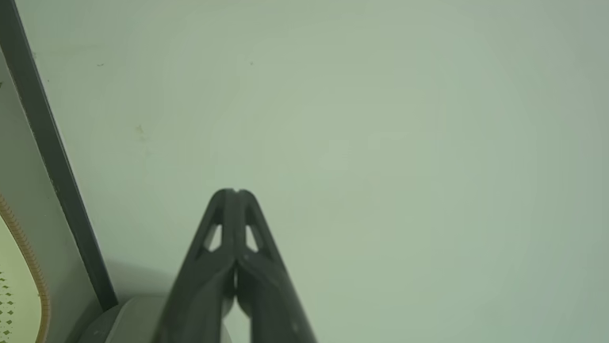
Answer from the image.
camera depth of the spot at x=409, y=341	75.0 centimetres
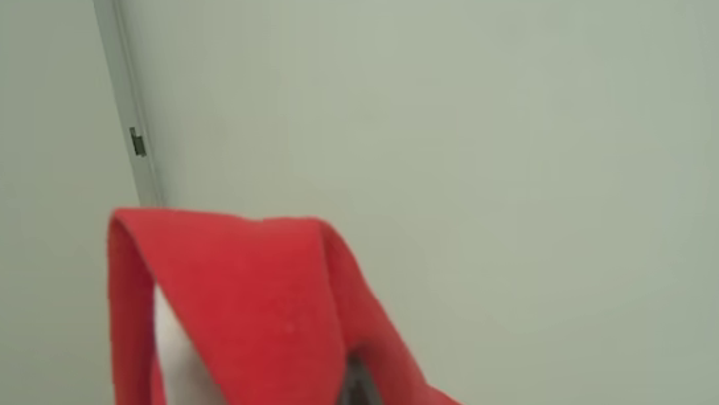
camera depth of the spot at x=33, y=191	76.9 centimetres
